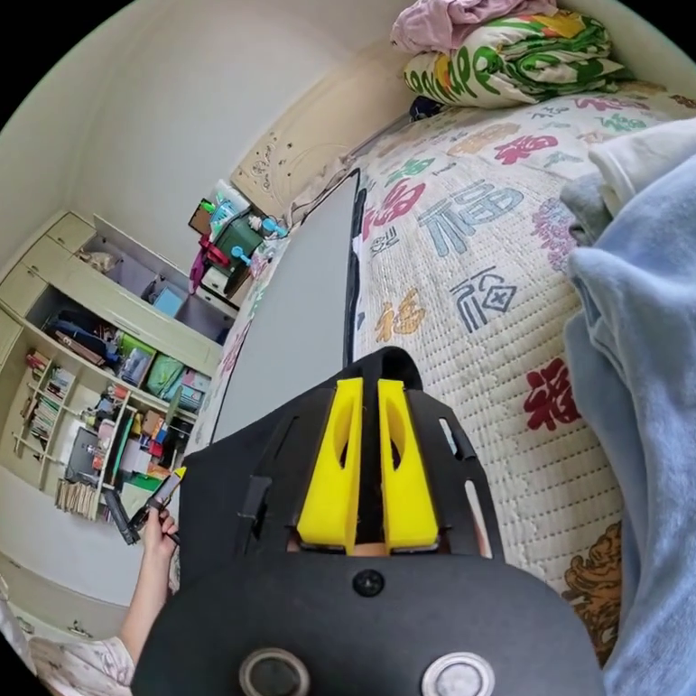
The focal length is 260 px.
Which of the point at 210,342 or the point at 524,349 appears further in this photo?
the point at 210,342

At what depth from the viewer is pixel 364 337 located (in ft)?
1.414

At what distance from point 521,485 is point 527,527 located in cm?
3.7

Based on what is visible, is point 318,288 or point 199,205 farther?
point 199,205

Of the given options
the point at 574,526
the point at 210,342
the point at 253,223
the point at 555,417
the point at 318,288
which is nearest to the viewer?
the point at 574,526

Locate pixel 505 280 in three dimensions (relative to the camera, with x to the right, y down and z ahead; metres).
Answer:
(0.195, -0.092, 0.284)

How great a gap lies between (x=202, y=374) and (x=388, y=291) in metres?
3.705

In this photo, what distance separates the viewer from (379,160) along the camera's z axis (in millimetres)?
1319

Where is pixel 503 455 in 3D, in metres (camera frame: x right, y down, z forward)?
(0.139, 0.092, 0.187)

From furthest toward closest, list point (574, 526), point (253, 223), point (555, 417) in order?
point (253, 223) → point (555, 417) → point (574, 526)

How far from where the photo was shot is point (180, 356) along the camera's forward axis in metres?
3.182

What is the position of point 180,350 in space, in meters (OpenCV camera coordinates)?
(-2.357, -0.039, 3.198)

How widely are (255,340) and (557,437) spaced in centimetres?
89.6

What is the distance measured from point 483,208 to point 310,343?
1.414ft

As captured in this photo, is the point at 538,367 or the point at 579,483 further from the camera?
the point at 538,367

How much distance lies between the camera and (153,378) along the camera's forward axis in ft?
9.465

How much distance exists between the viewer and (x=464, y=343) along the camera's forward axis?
0.283 m

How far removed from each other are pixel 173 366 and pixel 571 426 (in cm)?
395.4

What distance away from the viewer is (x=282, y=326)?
0.748m

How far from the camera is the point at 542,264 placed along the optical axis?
0.834 feet

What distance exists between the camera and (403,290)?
42.5 centimetres

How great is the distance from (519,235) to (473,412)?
272 mm

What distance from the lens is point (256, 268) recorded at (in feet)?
7.507
